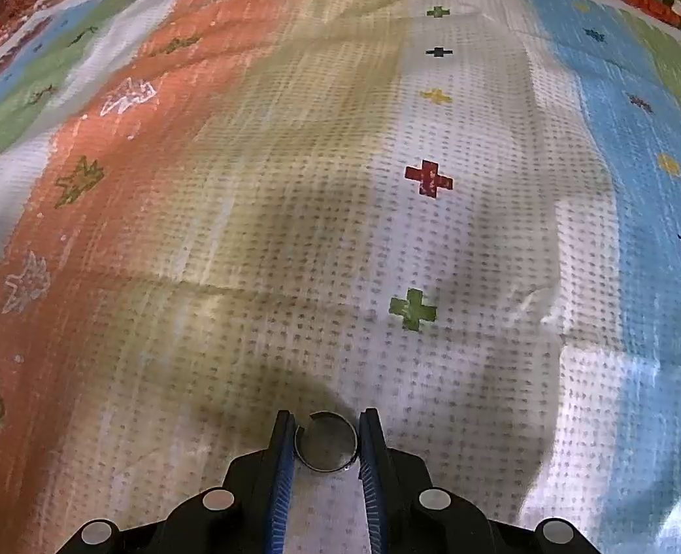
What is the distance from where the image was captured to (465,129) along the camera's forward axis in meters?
0.177

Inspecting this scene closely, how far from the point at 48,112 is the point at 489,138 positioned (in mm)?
315

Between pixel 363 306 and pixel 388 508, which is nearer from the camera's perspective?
pixel 388 508

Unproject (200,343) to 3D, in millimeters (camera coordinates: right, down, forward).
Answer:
(-50, 23, 138)

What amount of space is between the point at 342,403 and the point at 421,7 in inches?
11.13

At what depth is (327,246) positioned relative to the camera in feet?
0.493

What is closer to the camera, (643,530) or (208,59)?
(643,530)

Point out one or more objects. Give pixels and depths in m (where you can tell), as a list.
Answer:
- green cross motif (412, 307): 0.137 m
- silver ring (325, 442)

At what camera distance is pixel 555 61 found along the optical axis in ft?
0.695

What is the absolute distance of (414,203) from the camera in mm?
157

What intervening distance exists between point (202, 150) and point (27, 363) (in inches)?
5.25

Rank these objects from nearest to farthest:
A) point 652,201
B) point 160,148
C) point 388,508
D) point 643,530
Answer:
point 388,508
point 643,530
point 652,201
point 160,148

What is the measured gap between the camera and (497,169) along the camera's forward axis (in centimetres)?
16.4

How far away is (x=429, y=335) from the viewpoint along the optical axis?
0.432ft

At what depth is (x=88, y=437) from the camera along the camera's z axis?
0.123m

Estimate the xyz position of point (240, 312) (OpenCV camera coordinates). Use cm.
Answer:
(-3.6, 1.2, 14.2)

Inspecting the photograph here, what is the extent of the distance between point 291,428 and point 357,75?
187 millimetres

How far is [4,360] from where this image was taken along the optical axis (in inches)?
5.61
